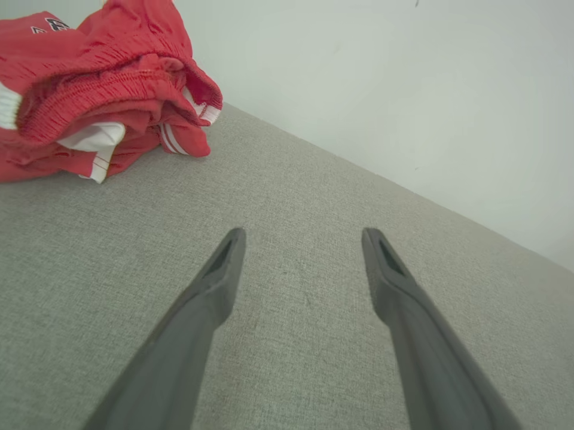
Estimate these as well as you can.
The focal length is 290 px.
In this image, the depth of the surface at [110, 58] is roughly 17cm.
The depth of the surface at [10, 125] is 13cm.
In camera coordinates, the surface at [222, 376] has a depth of 17cm.
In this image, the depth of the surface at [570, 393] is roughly 26cm.
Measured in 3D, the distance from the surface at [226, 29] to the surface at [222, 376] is 50cm.
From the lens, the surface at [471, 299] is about 29cm away.
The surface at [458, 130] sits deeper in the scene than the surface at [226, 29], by 7cm.
